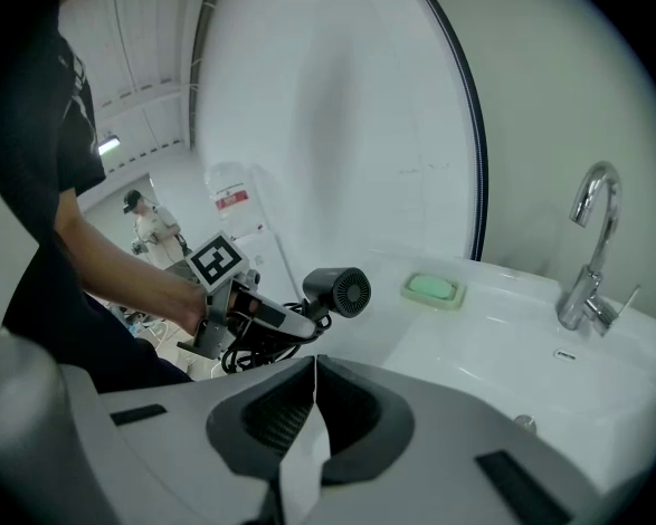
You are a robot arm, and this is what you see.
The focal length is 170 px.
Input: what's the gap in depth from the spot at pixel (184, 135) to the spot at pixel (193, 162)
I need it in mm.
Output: around 509 mm
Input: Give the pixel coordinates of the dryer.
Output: (338, 290)
